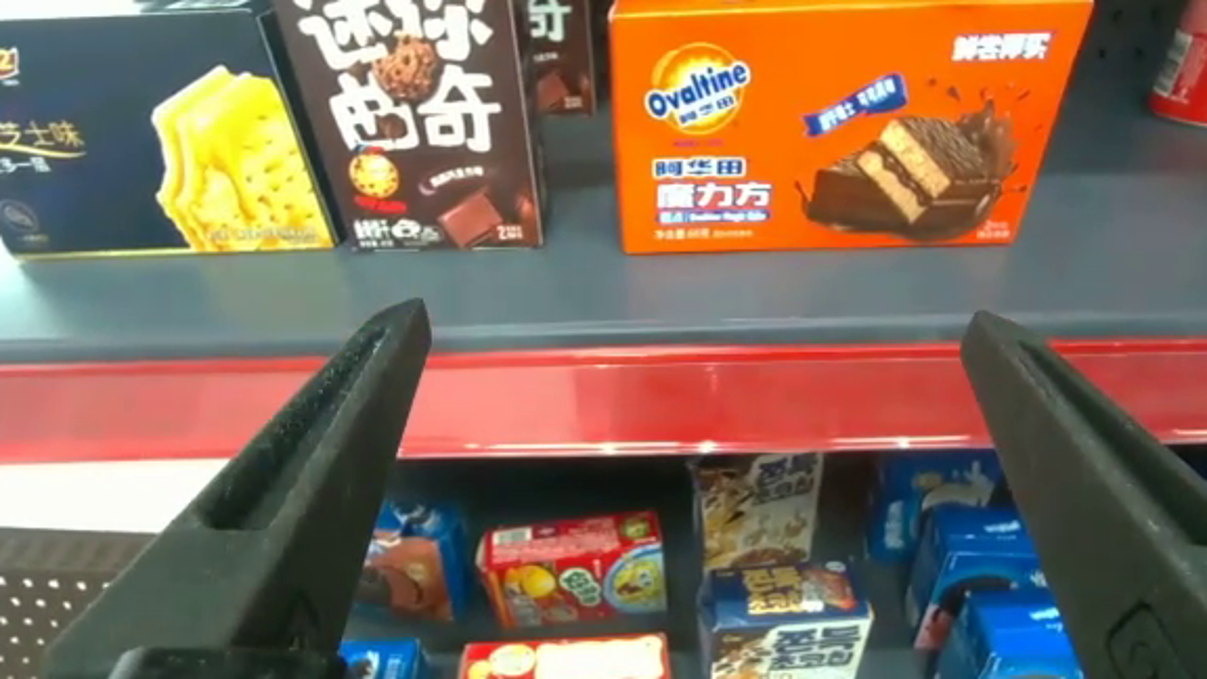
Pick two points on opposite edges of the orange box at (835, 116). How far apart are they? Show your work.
Real size ≈ 17.5 cm
Edges: (615, 122), (1055, 111)
Apparent size = √((1055 − 615)² + (122 − 111)²) = 440 px
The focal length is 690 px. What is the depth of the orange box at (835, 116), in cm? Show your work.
Distance from the camera = focal length × real size ÷ apparent size = 690 × 17.5 ÷ 440 = 27.4 cm
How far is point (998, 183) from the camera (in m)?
0.294
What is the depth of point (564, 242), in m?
0.327
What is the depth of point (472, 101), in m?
0.277
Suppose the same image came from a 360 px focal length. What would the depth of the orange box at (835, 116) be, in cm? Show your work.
Distance from the camera = focal length × real size ÷ apparent size = 360 × 17.5 ÷ 440 = 14.3 cm
